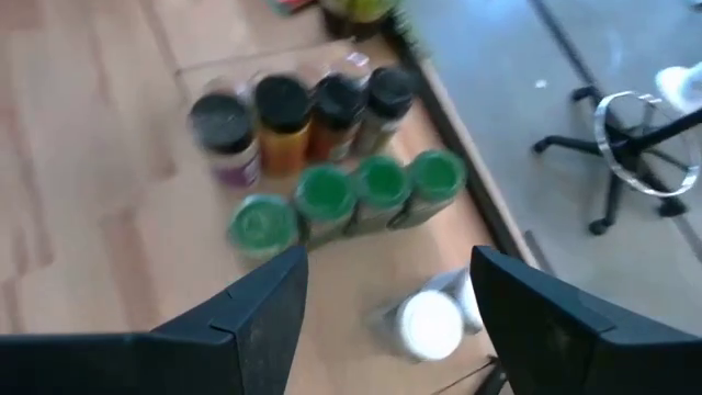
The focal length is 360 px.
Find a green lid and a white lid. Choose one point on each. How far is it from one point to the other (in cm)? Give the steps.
Green lid: at (437, 169), depth ≈ 28.5 cm
White lid: at (430, 322), depth ≈ 24.6 cm
Difference in the image plane ≈ 10.9 cm
Depth difference = 28.5 - 24.6 = 3.9 cm
Straight-line distance = sqrt(difference in the image plane^2 + depth difference^2) = sqrt(10.9^2 + 3.9^2) = 11.6 cm
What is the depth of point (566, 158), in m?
1.533
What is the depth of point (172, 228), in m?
0.372
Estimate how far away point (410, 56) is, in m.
0.497
